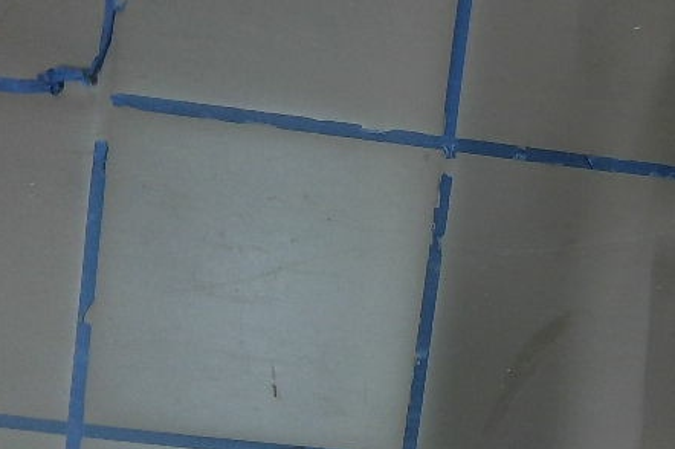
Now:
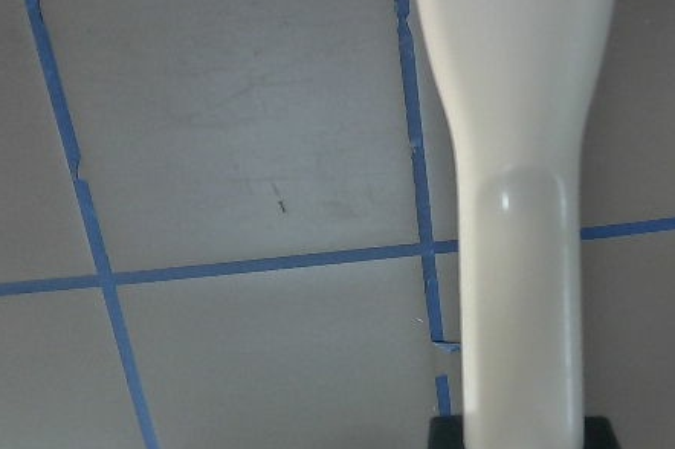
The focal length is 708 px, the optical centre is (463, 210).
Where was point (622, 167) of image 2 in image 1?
[613, 419]
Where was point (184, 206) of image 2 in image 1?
[178, 370]
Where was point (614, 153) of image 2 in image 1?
[608, 404]
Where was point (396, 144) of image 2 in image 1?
[402, 352]
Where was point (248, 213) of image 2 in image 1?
[239, 390]
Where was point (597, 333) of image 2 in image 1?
out of view
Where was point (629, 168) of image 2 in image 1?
[620, 422]
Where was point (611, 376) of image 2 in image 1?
out of view
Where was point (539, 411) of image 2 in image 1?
out of view
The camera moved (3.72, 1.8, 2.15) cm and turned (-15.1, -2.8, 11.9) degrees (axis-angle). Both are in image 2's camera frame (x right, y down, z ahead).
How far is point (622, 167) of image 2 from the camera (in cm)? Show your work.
In image 1: (613, 419)
Lens distortion: small
Without the rotation = (613, 419) rotated by (15.1, 2.8, -11.9) degrees = (664, 192)
Shift in x = 664 − 622 = 42 px
Pixels from centre = 664 − 463 = 201 px
Depth = (focal length × move right − pixels from centre × move ahead) / shift = (708 × 3.72 − 201 × 2.15) / 42 = (2633.76 − 432.15) / 42 = 2201.61 / 42 = 52.4 cm
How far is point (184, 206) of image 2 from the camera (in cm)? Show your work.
In image 1: (178, 370)
Lens distortion: small
Without the rotation = (178, 370) rotated by (15.1, 2.8, -11.9) degrees = (244, 230)
Shift in x = 244 − 184 = 60 px
Pixels from centre = 244 − 463 = -219 px
Depth = (focal length × move right − pixels from centre × move ahead) / shift = (708 × 3.72 − (-219) × 2.15) / 60 = (2633.76 − (-470.85)) / 60 = 3104.61 / 60 = 51.7 cm
